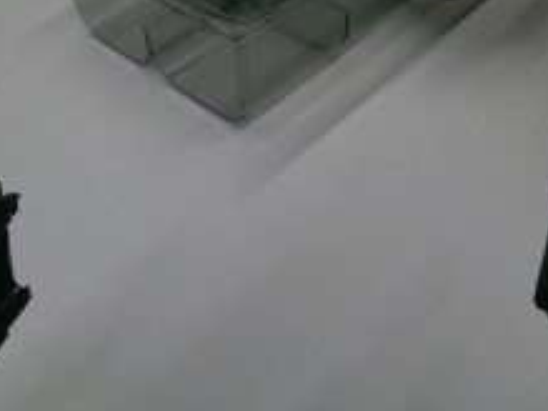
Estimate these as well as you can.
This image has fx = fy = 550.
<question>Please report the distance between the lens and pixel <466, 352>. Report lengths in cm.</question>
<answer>16.3 centimetres</answer>
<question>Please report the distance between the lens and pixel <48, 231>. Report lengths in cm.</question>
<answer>19.4 centimetres</answer>
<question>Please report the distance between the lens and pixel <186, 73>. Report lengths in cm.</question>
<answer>22.5 centimetres</answer>
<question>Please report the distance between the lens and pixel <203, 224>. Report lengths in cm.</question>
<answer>19.4 centimetres</answer>
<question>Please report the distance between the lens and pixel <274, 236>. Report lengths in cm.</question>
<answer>18.9 centimetres</answer>
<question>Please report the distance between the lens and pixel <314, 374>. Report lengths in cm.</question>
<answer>15.9 centimetres</answer>
